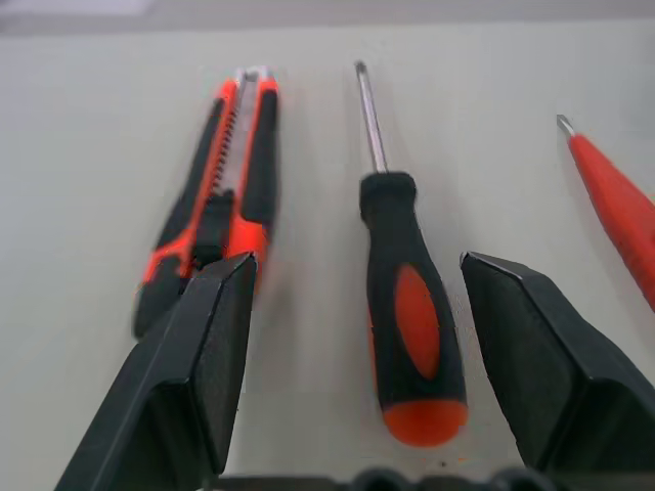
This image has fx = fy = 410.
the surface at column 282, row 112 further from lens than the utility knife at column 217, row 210 yes
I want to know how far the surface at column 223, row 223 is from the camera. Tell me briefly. That's 14.2 centimetres.
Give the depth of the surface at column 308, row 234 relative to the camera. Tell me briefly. Maybe 16.0 centimetres.
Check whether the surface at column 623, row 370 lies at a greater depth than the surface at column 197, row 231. no
